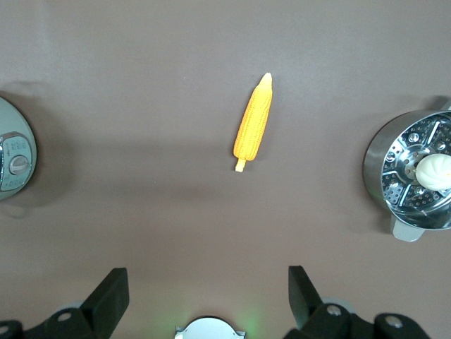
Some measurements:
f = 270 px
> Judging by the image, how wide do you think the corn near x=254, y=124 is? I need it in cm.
Somewhere near 4.9 cm.
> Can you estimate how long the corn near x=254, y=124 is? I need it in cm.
Around 20.9 cm, longest side.
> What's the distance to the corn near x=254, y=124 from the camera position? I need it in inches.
Roughly 21.6 in.
